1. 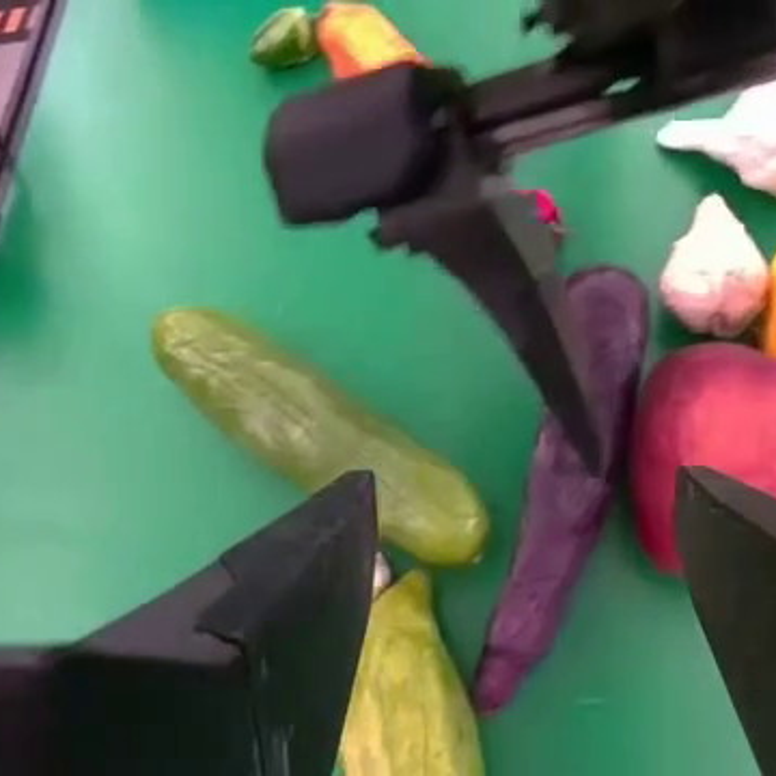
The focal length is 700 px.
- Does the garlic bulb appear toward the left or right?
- right
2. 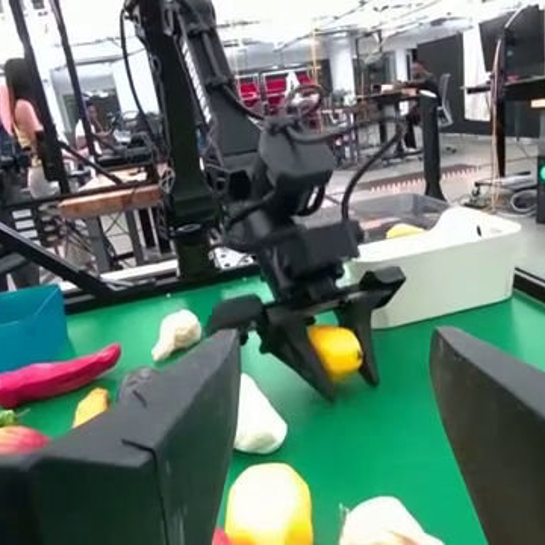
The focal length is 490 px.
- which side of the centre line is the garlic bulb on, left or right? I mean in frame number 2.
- left
